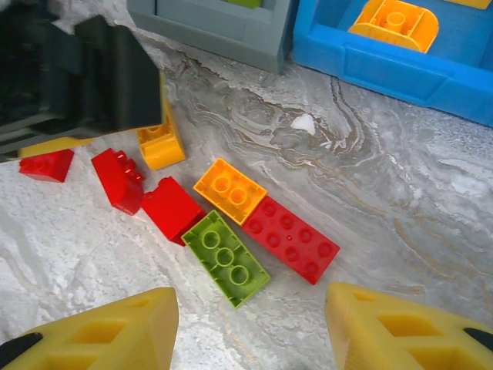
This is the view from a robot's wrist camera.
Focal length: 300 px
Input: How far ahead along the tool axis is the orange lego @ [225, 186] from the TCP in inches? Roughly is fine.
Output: around 5 in
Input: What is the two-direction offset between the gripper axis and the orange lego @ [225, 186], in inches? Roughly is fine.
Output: 1 in to the left, 1 in down
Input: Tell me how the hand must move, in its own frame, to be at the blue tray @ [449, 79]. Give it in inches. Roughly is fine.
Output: 5 in to the right, 2 in up, 5 in forward
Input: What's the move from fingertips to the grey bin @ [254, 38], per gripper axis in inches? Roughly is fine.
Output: 0 in to the right, 3 in up, 7 in forward
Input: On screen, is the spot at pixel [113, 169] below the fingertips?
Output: no
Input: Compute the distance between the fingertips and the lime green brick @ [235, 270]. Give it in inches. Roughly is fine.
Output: around 5 in
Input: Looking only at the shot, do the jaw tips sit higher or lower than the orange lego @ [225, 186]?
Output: lower
